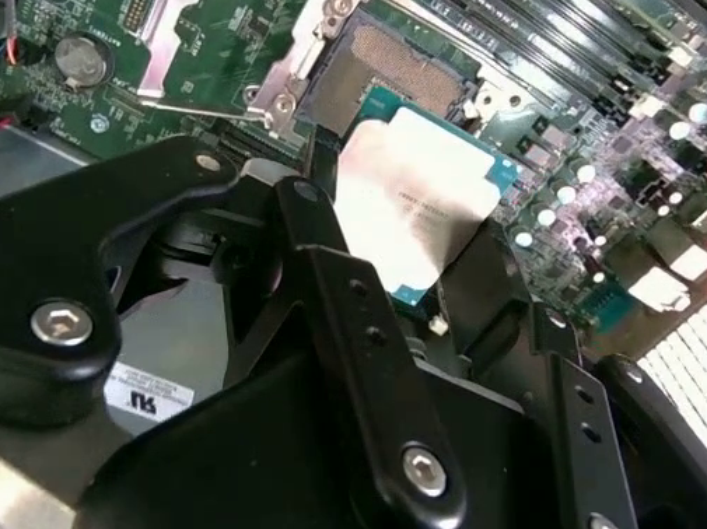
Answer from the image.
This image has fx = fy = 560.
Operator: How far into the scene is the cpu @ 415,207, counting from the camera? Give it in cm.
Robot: It's roughly 14.7cm from the lens.
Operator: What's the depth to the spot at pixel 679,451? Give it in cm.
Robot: 9.7cm.
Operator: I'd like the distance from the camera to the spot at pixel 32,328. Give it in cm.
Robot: Depth: 6.2cm.
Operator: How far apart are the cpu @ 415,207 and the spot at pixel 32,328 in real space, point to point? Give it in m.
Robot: ~0.102m
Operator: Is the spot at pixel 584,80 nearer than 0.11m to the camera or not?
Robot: no
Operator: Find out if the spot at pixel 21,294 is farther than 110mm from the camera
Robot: no
